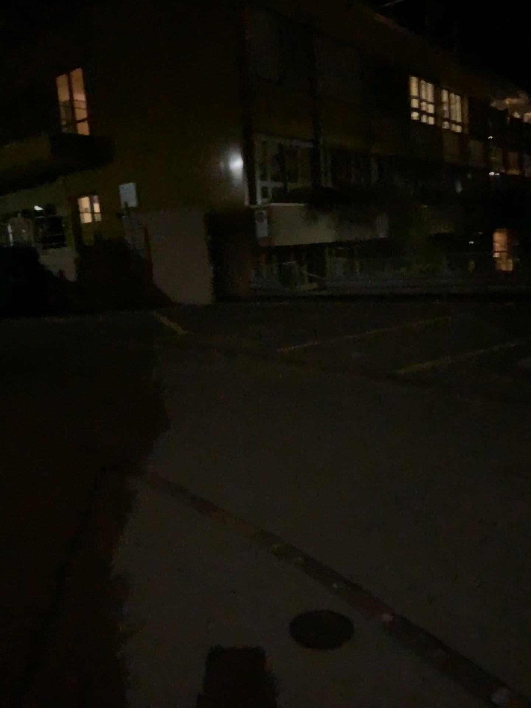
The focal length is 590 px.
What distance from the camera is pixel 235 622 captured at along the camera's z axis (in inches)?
98.4

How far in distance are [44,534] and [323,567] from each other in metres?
1.65

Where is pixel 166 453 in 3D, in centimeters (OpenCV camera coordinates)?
(-79, 86, 473)

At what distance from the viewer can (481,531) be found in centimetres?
319

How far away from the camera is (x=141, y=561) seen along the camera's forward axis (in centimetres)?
306

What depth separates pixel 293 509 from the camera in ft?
11.8

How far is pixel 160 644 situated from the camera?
2.38 m

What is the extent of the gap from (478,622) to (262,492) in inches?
67.2

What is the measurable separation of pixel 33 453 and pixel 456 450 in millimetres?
3349

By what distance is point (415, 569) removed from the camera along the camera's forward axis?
9.30ft

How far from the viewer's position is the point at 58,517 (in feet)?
12.0

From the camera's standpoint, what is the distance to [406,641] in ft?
7.66

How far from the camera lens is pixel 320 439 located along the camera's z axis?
4.84 metres

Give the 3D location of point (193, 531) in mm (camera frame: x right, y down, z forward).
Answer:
(-404, 1057, 3375)

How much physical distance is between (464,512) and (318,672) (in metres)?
1.58

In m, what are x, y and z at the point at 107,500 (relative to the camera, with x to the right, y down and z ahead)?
(-1.03, 1.01, 3.88)
